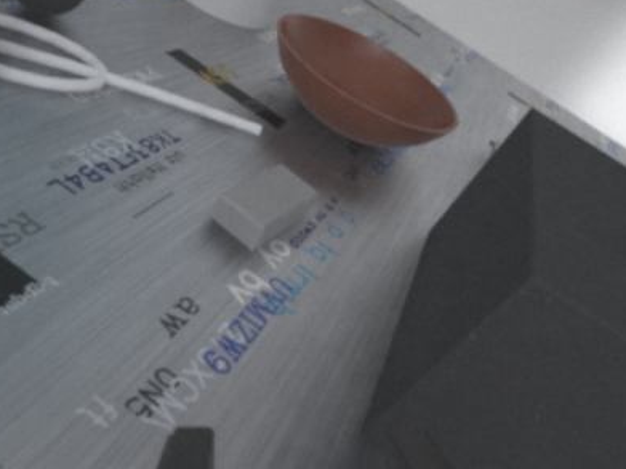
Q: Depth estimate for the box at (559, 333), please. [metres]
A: 0.142 m
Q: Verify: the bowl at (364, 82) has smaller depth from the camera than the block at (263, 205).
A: no
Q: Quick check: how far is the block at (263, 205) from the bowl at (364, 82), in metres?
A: 0.223 m
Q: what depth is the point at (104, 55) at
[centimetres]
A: 29.6 cm
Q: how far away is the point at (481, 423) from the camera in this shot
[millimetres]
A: 163 mm
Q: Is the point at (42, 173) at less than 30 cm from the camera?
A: yes
